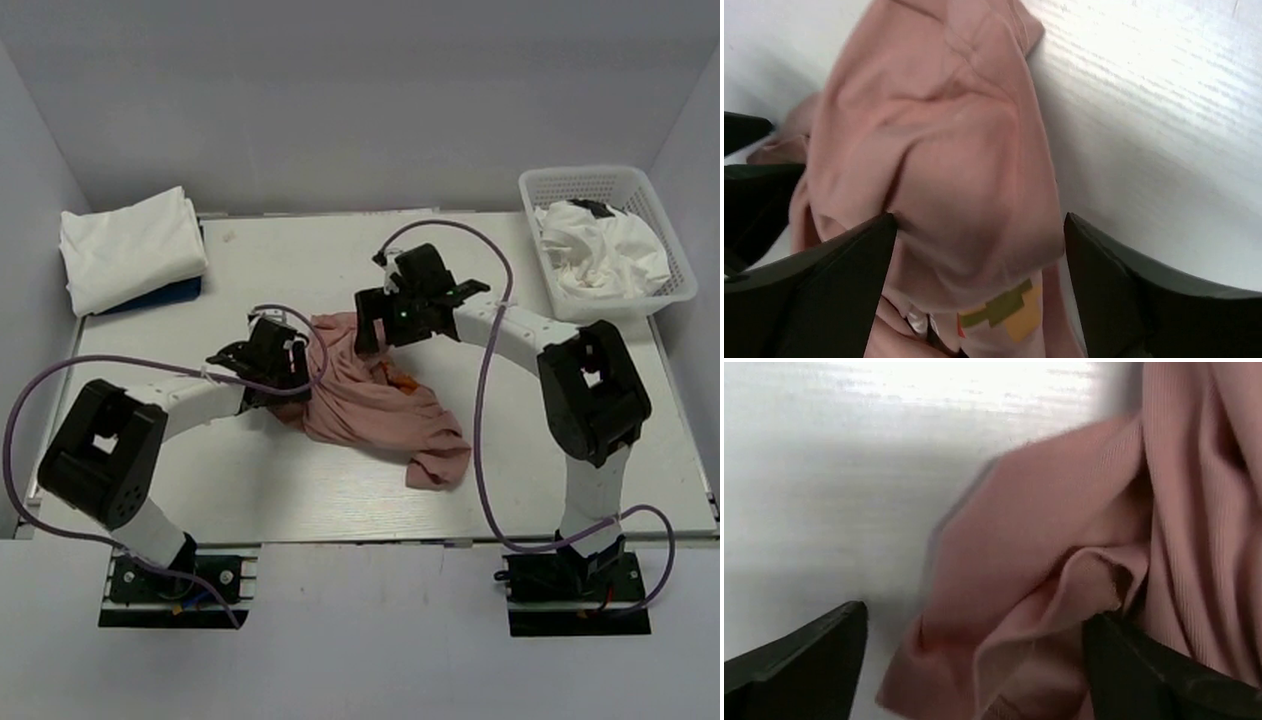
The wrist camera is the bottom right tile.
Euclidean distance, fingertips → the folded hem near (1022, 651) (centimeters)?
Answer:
2.3 centimeters
